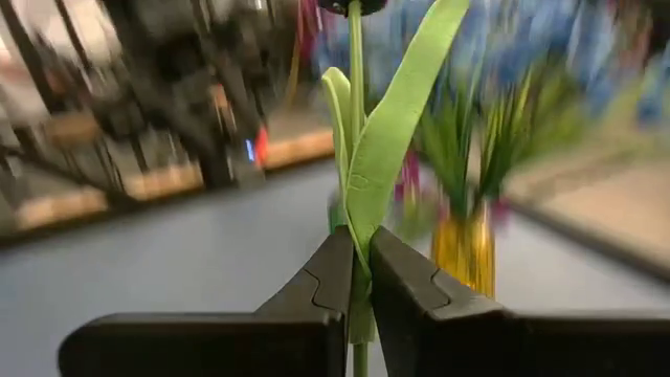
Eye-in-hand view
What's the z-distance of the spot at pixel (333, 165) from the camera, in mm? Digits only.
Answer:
732
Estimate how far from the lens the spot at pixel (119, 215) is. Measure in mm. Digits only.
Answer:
585
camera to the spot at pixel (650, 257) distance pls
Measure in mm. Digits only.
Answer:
369
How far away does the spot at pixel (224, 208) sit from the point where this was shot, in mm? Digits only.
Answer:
599
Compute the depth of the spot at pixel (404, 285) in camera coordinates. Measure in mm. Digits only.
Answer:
70
